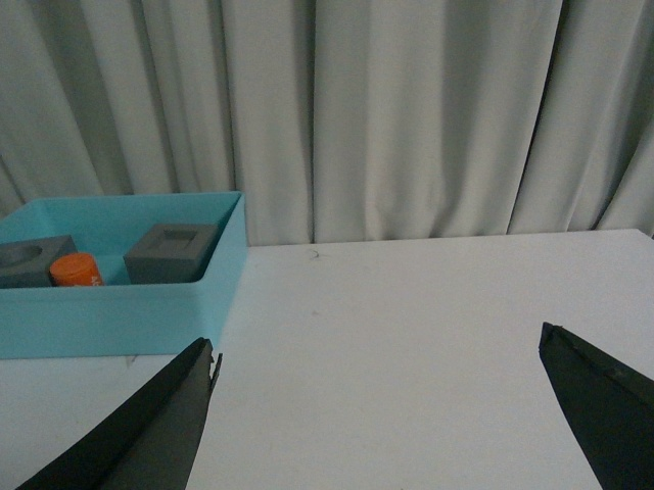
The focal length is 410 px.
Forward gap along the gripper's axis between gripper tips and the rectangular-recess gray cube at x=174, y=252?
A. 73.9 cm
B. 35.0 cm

B

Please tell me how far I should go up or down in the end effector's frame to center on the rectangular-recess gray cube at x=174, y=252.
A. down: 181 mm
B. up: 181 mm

A

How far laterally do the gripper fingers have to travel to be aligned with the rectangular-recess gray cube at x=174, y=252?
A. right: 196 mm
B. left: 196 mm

B

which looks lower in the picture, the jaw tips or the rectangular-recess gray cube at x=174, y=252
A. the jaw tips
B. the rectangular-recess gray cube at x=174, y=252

A

